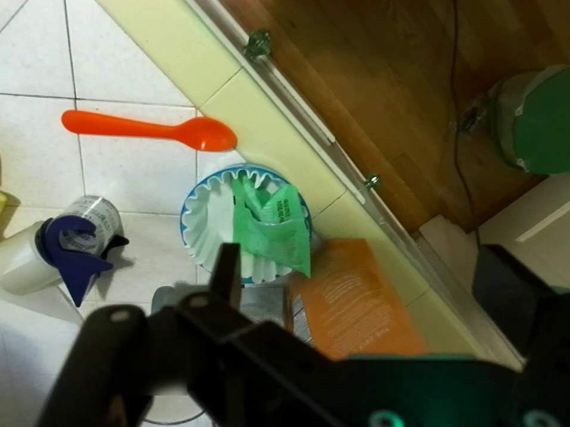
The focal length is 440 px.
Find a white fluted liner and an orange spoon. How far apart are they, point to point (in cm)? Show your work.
White fluted liner: pixel (203, 228), depth ≈ 42.0 cm
Orange spoon: pixel (149, 128), depth ≈ 40.1 cm
Difference in the image plane ≈ 10.3 cm
Depth difference = 42.0 − 40.1 = 1.9 cm
Distance = √(difference in the image plane² + depth difference²) = √(10.3² + 1.9²) = 10.5 cm
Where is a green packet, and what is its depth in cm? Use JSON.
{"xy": [277, 233], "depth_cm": 37.9}
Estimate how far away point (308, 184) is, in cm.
43.1
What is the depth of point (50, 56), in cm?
37.7
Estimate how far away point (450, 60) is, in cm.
130.5
